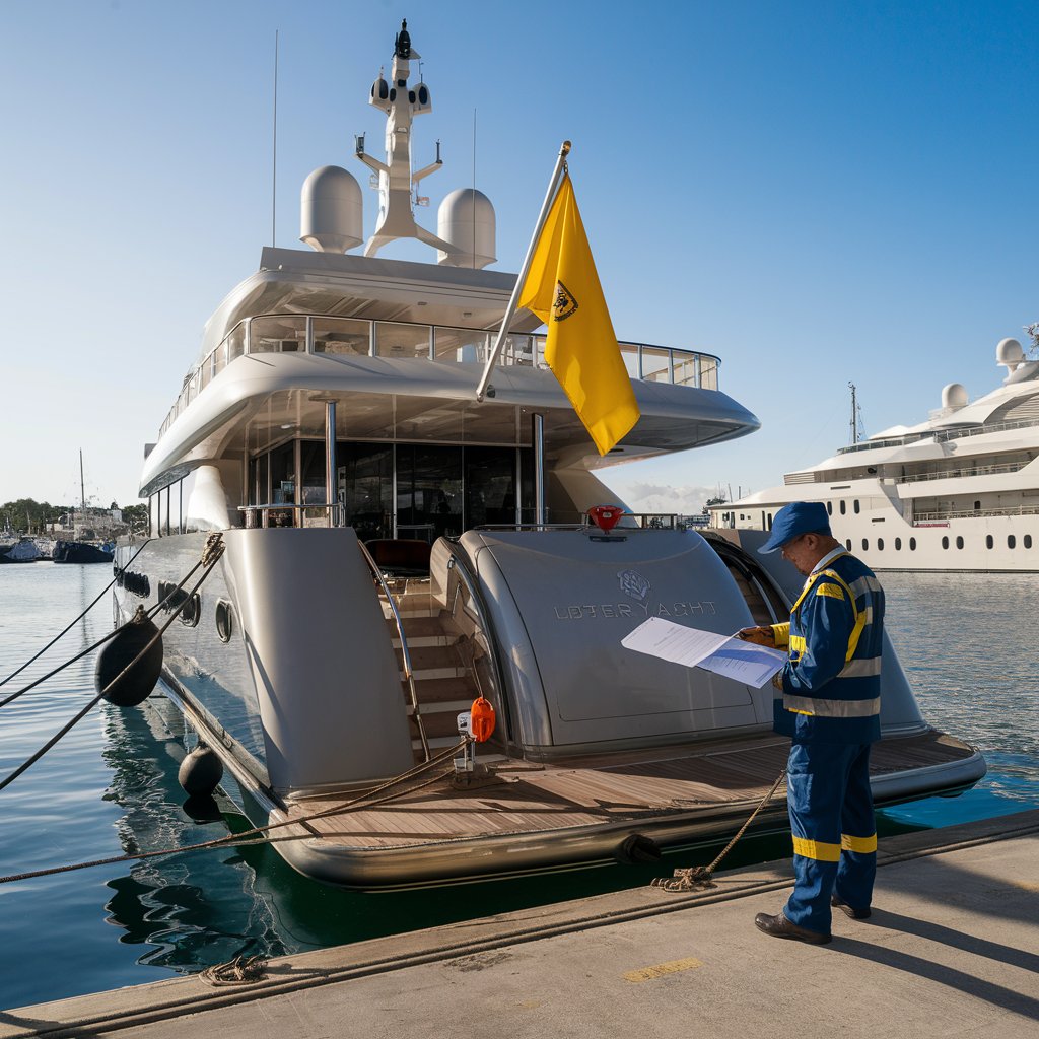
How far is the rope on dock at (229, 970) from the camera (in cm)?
401.6
